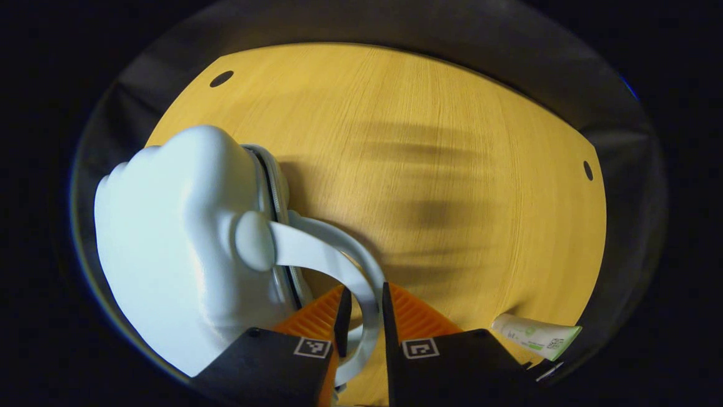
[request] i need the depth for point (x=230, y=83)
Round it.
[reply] 11 inches
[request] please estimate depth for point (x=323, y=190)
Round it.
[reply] 9 inches
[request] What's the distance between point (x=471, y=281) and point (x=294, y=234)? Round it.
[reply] 9 inches
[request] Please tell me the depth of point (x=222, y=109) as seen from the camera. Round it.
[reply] 11 inches
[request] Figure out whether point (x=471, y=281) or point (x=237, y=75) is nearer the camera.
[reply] Point (x=471, y=281)
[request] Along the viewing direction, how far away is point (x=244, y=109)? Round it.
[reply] 11 inches
